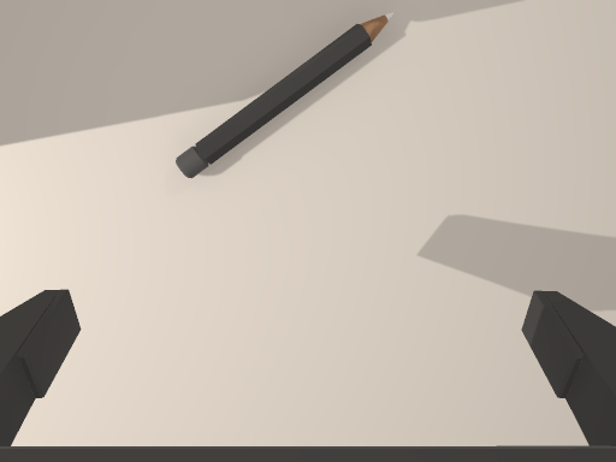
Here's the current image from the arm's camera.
Estimate the distance between the camera and the spot at pixel x=504, y=424. (Unit: centimetres) Number only.
18.7
Give me the range from the camera to the spot at pixel x=351, y=129. (Unit: centimetres) Number only.
17.3
What's the camera depth reading for the spot at pixel x=231, y=142? (Unit: centimetres) Number only.
16.5
What is the distance between the spot at pixel x=598, y=191 and the pencil near x=280, y=96, measured point to point? (Unit: centimetres) Number only.
11.8
How long would a straight line from the spot at pixel x=383, y=5 to the spot at pixel x=131, y=57 be? (Unit: centimetres) Number only.
8.6
How far are the spot at pixel x=351, y=129 and the spot at pixel x=522, y=7 from each other? (Unit: centimetres) Number only.
7.1
What depth would a depth sensor at the camera report for the spot at pixel x=522, y=7? (Unit: centimetres) Number only.
17.1
Give me the depth of the pencil near x=280, y=96. (Unit: centimetres) Number only.
16.3
